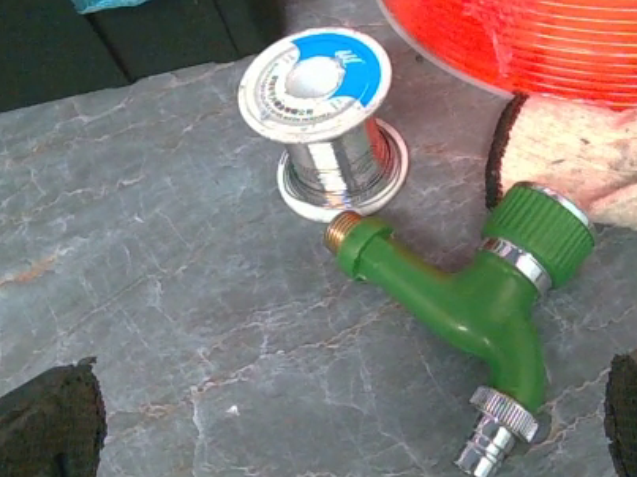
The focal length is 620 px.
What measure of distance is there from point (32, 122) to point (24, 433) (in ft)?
1.10

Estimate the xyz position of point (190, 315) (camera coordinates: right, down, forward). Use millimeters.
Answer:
(-56, 33, 277)

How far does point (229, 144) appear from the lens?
0.33 metres

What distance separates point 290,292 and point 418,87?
12.9 centimetres

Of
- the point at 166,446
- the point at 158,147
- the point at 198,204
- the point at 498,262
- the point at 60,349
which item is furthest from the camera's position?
the point at 158,147

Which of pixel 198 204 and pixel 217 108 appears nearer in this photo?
pixel 198 204

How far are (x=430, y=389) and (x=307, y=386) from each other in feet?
0.16

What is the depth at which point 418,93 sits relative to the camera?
313 mm

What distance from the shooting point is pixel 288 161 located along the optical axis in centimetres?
30.1

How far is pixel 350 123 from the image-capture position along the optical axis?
0.23 meters

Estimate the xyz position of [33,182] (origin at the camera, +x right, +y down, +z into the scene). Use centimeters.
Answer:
(-15.9, -3.2, 34.4)

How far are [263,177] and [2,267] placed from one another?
141 mm

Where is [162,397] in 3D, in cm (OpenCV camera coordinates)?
(-6.4, 6.5, 26.0)

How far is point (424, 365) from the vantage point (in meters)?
0.24

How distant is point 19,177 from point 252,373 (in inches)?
7.56

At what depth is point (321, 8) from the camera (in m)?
0.37

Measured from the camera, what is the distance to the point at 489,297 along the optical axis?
0.22 metres

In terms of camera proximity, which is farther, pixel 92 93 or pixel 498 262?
pixel 92 93

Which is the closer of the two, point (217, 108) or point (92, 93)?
point (217, 108)

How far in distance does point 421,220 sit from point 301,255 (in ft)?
0.18

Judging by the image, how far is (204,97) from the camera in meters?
0.35

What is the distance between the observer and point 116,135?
348mm

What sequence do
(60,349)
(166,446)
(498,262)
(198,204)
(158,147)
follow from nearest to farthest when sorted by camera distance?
(498,262), (166,446), (60,349), (198,204), (158,147)
